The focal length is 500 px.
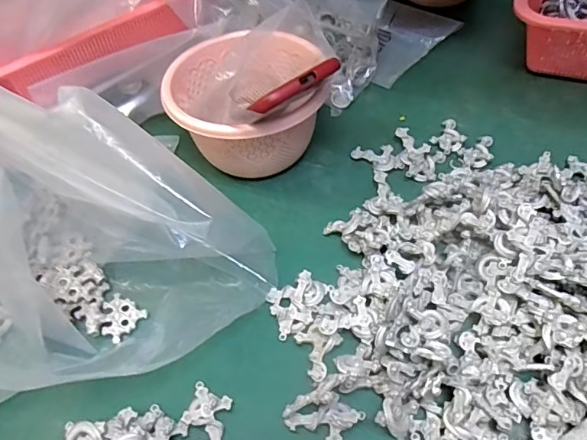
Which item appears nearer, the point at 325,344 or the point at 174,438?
the point at 174,438

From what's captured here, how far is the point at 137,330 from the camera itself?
1.283 feet

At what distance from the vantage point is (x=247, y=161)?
0.45m

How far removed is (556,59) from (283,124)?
336 mm

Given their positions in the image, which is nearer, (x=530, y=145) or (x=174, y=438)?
(x=174, y=438)

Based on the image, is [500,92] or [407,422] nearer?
[407,422]

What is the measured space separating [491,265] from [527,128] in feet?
0.65

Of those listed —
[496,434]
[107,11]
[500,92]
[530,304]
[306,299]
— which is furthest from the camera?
[107,11]

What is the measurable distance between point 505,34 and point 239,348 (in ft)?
1.58

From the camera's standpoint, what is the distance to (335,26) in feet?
1.83

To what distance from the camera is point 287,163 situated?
47.7cm

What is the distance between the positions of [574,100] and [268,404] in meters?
0.44

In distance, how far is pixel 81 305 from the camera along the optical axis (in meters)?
0.40

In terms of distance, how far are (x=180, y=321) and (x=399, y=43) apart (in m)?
0.44

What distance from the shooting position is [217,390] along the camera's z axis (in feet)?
1.16

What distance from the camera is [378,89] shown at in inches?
22.07

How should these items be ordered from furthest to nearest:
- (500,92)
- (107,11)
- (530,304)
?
(107,11) → (500,92) → (530,304)

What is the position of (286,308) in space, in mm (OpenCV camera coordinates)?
(-6, 69, 385)

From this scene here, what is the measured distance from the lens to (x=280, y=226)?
0.45 m

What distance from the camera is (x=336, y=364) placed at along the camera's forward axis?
354 millimetres

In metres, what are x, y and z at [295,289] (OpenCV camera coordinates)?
(0.002, 0.054, 0.394)

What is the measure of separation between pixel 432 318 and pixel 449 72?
0.33 metres

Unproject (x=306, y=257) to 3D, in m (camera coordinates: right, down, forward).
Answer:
(0.011, 0.031, 0.422)
